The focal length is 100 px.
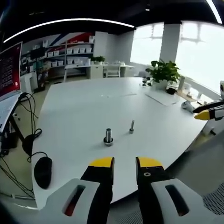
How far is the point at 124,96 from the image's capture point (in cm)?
74.6

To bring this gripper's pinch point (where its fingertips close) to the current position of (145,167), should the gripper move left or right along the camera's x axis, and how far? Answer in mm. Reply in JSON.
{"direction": "right", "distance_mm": 19}

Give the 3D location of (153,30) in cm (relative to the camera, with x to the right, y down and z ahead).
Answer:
(157.0, -332.5, 272.4)

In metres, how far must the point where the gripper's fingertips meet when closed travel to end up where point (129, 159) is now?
0.213

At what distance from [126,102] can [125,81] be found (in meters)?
0.601

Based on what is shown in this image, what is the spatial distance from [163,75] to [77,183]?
1138 mm

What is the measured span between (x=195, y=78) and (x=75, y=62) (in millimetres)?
5294

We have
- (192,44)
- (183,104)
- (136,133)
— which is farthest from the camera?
(192,44)

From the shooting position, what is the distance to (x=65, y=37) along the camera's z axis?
12.336 ft

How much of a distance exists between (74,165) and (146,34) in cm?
480.5

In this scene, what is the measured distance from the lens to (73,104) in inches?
23.45

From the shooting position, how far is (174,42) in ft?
6.734

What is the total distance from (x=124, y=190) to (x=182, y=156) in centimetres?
26.5

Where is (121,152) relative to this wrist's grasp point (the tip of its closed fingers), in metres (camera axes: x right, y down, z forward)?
(0.021, 0.091, 0.204)

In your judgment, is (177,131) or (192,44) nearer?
(177,131)

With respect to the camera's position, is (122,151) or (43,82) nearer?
(122,151)

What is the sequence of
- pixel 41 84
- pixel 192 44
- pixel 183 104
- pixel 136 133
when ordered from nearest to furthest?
pixel 136 133, pixel 183 104, pixel 192 44, pixel 41 84

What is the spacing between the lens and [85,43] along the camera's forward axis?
14.023 ft

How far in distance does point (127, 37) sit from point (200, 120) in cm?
549.2

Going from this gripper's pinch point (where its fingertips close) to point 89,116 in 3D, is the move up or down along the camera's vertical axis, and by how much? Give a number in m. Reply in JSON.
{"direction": "up", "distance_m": 0.029}

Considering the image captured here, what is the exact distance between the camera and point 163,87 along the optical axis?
39.59 inches

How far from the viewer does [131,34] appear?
3.901m

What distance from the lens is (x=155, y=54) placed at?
3.099m

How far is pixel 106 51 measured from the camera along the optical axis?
497.1 centimetres

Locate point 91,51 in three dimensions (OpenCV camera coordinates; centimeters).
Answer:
(-123.0, -328.9, 465.4)

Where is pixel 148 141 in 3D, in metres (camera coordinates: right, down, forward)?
(0.148, 0.120, 0.372)
